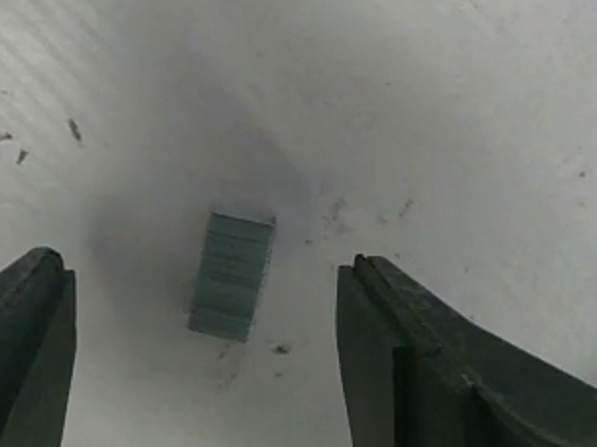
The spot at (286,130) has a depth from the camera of 159 millimeters.
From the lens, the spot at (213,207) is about 164 millimeters away.
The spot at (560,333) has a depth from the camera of 177 millimeters.
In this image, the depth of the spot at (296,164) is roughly 162 millimeters.
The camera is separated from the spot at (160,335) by 173 millimeters.
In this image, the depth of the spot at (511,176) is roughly 164 millimeters.
